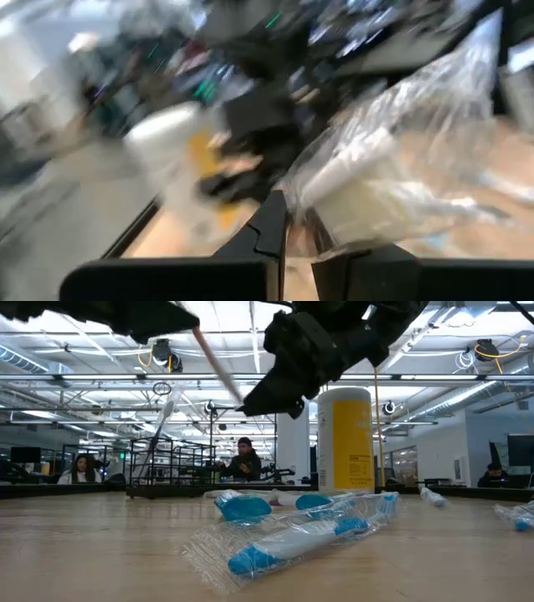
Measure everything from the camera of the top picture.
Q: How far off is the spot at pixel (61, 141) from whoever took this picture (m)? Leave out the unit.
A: 4.05
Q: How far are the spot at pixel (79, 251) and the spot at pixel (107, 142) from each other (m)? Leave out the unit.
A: 2.73
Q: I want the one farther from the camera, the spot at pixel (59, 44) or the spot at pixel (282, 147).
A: spot at pixel (59, 44)
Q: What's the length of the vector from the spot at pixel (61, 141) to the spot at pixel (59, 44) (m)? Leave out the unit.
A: 1.40
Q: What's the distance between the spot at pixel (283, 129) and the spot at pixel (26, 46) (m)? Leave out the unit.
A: 4.94
